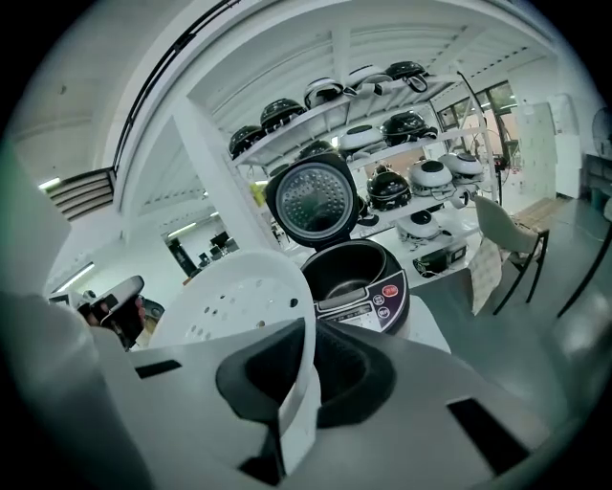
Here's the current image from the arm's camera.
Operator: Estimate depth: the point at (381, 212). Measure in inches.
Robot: 41.1 in
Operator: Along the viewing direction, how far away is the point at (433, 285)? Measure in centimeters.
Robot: 108.5 cm
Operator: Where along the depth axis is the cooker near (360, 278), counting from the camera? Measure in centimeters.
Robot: 46.0 cm
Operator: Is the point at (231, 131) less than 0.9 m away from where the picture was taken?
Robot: nope
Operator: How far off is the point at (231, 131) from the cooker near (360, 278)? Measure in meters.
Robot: 2.842 m
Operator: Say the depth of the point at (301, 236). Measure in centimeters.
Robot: 48.2 cm
